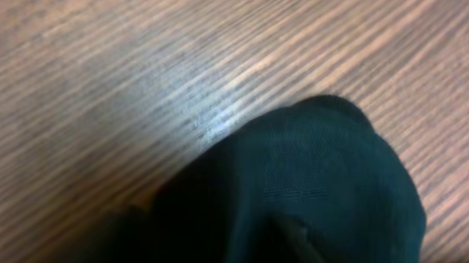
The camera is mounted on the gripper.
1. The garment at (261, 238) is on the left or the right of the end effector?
Right
